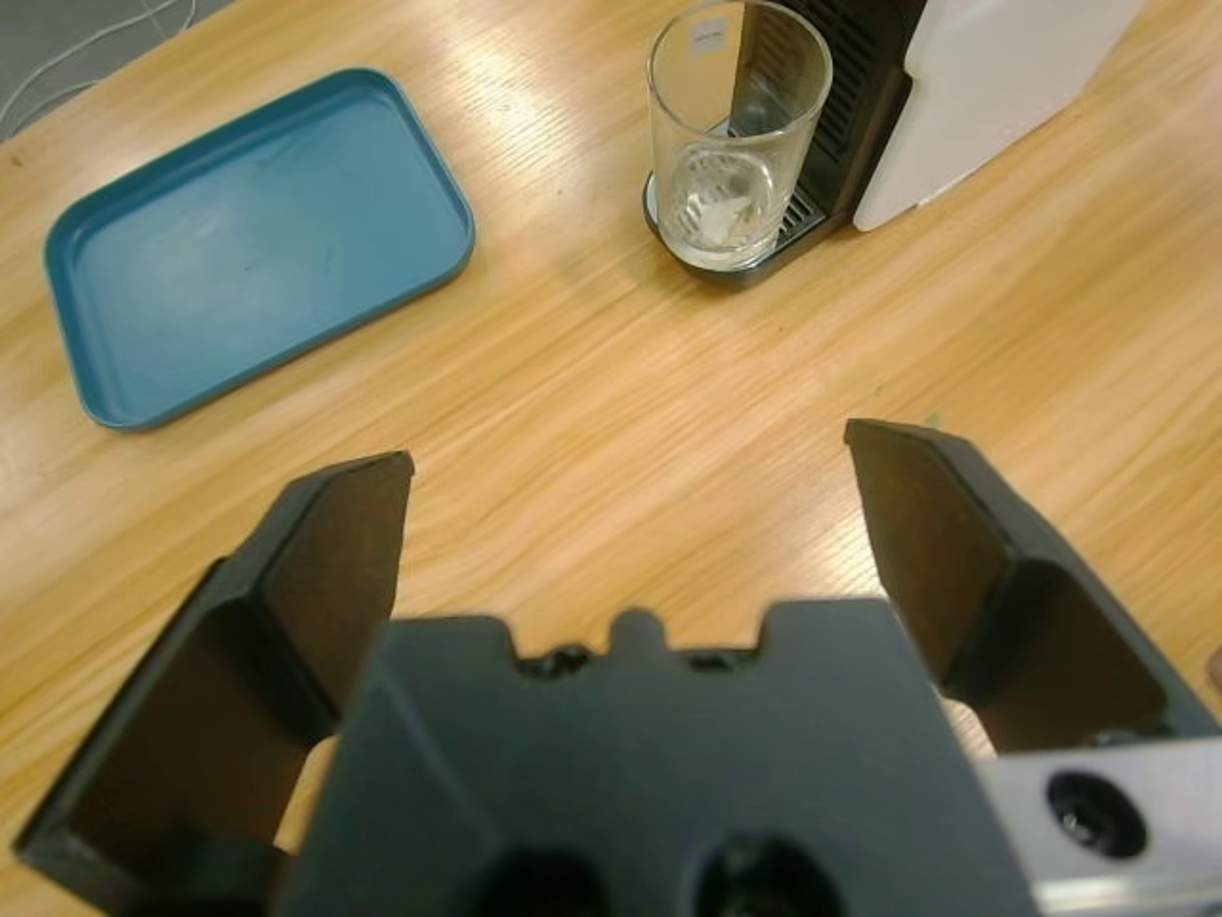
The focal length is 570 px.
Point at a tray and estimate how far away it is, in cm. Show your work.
Location: (312, 214)
Edges: (63, 338), (436, 153)
Size in pixels = sqrt((436 - 63)^2 + (338 - 153)^2) = 416 px
True size ≈ 23.9 cm
Distance from the camera = focal length * true size / size in pixels = 570 * 23.9 / 416 = 32.7 cm
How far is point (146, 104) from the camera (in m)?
0.37
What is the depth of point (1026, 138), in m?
0.33
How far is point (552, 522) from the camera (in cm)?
29.1
